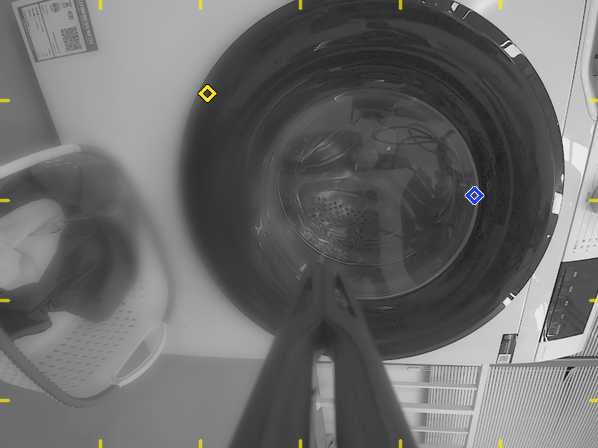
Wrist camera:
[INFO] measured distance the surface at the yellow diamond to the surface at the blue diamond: 13.2 inches
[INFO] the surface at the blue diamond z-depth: 13.9 inches
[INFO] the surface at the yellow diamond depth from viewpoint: 13.5 inches
